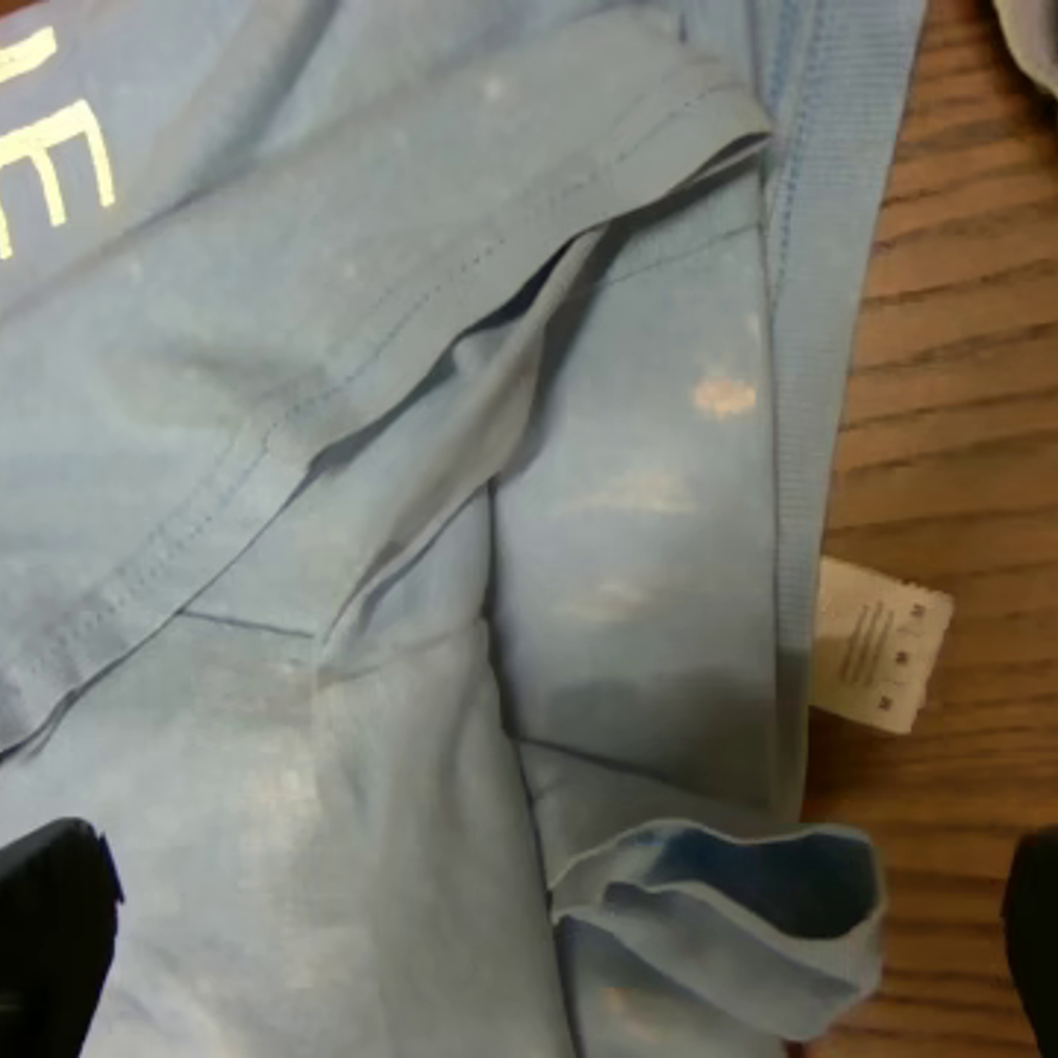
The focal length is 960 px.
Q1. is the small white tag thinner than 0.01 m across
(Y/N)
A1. N

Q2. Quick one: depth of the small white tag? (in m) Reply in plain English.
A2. Its depth is about 0.170 m.

